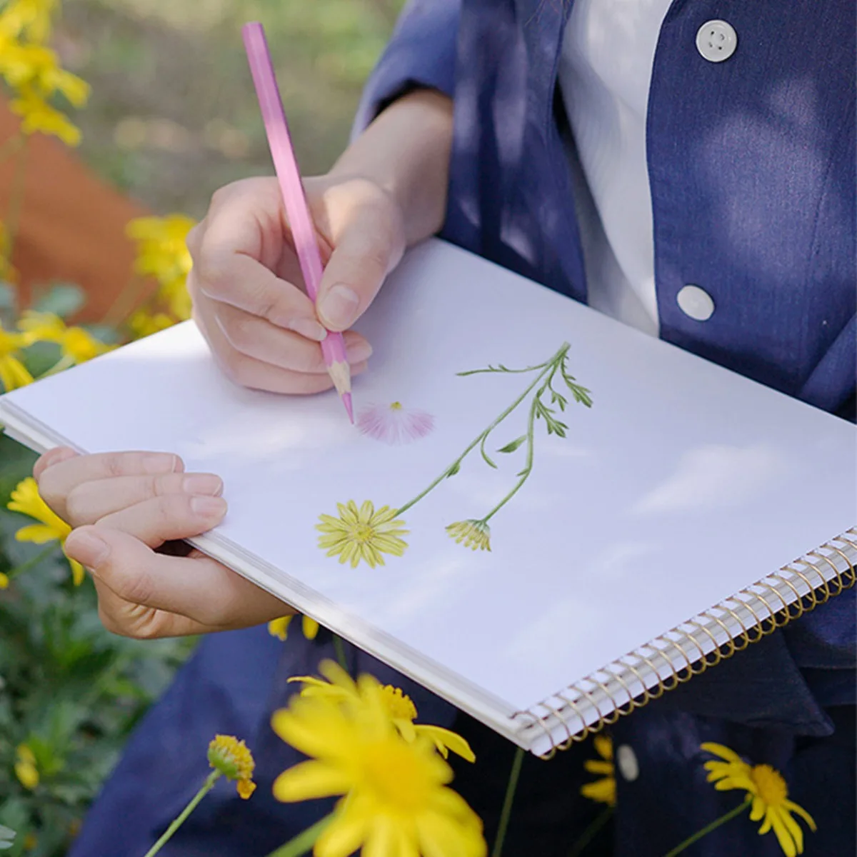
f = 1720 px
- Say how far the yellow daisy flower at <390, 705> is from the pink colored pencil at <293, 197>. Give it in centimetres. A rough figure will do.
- Approximately 23 centimetres.
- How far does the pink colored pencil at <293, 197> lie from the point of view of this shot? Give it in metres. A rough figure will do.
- Approximately 0.70 metres.
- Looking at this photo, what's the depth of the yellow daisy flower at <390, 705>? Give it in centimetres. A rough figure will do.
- Approximately 58 centimetres.
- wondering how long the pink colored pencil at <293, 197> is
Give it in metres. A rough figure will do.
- Approximately 0.17 metres.
